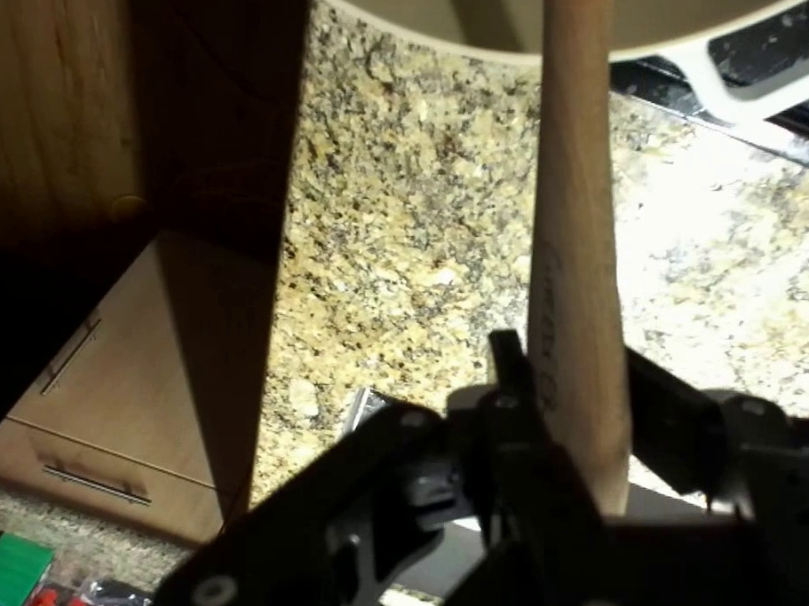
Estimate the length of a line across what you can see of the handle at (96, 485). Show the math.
Actual size ~ 20.7 cm
Opposite edges: (43, 468), (150, 504)
Size in pixels = sqrt((150 - 43)**2 + (504 - 468)**2) = 113 px
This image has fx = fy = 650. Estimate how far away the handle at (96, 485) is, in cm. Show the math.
Distance from the camera = focal length * actual size / size in pixels = 650 * 20.7 / 113 = 119.1 cm
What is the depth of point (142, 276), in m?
1.542
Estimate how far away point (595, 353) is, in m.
0.141
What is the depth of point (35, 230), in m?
1.865
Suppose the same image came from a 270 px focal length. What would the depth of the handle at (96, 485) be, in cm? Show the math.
Distance from the camera = focal length * actual size / size in pixels = 270 * 20.7 / 113 = 49.5 cm
